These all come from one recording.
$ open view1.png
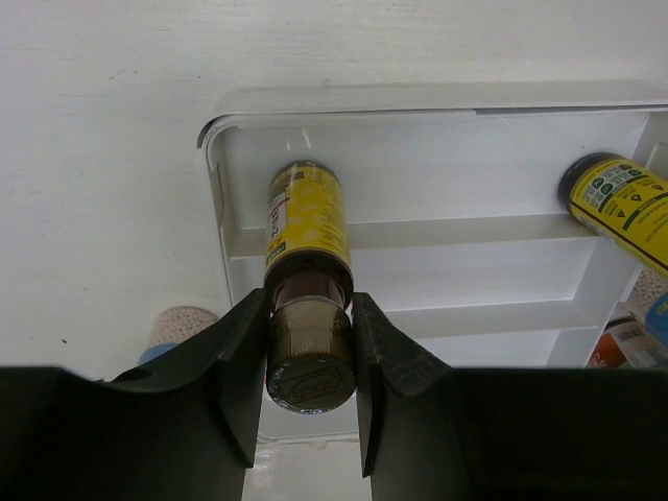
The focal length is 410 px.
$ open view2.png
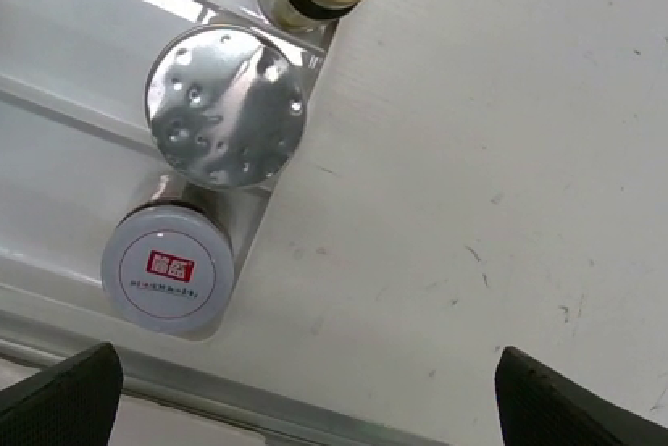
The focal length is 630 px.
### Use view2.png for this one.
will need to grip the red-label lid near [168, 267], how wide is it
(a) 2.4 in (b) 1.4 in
a

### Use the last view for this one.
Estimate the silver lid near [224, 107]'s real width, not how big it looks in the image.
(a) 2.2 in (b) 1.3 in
a

